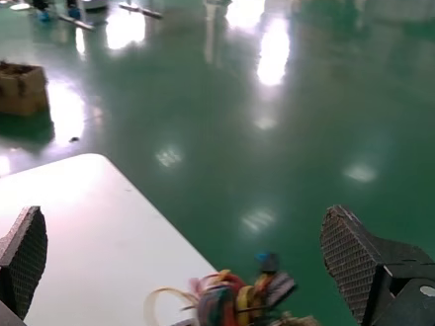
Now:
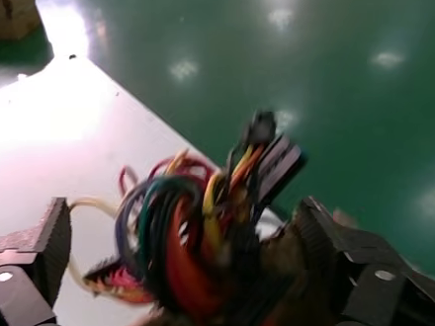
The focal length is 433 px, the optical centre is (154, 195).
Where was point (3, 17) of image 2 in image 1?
[15, 95]
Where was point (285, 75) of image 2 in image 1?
[265, 180]
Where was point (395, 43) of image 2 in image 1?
[368, 160]
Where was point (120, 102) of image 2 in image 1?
[128, 197]
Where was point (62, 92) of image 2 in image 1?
[78, 181]
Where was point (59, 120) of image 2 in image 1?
[74, 206]
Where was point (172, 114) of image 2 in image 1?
[161, 203]
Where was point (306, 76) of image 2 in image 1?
[285, 183]
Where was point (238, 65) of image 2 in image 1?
[225, 166]
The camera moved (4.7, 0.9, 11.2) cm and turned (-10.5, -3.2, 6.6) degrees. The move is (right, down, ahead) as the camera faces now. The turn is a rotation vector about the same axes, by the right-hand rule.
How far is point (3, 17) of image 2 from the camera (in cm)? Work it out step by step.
Match in image 1: (15, 95)
Lens distortion: small
Corrected for the turn = (15, 95) rotated by (10.5, 3.2, -6.6) degrees = (18, 26)
Parallax in x = 18 - 3 = 15 px
Pixels from centre = 18 - 154 = -136 px
Depth = (focal length * move right - pixels from centre * move ahead) / parallax = (433 * 4.7 - (-136) * 11.2) / 15 = (2035.1 - (-1523.2)) / 15 = 3558.3 / 15 = 237.2 cm
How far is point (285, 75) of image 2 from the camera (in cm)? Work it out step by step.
Match in image 1: (265, 180)
Lens distortion: small
Corrected for the turn = (265, 180) rotated by (10.5, 3.2, -6.6) degrees = (287, 84)
Parallax in y = 84 - 75 = 9 px, too small to triangulate
Depth ~ 183.6 cm
